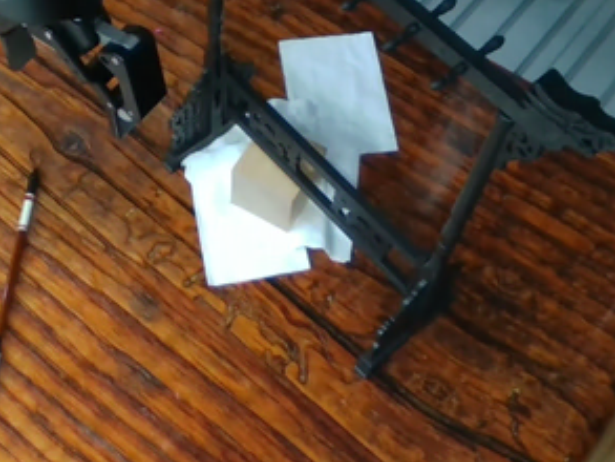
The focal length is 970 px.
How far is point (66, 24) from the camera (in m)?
0.553
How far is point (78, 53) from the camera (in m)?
0.575
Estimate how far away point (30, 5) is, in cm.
51.8
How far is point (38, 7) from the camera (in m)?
0.520
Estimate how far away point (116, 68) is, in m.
0.549
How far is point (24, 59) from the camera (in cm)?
65.7
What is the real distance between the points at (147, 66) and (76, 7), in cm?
5.4
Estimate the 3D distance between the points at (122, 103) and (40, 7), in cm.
9.1
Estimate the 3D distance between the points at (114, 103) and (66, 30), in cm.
5.5
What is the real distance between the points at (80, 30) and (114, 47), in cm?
2.5
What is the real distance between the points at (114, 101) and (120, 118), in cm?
2.8
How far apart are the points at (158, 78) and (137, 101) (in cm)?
2.0
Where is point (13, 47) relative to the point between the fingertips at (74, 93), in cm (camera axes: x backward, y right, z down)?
0.9, -3.9, -3.0
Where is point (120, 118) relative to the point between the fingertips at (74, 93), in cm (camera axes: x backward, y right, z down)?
3.6, 3.6, 1.9
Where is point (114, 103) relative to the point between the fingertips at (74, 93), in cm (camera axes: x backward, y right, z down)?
6.1, 3.5, 1.2
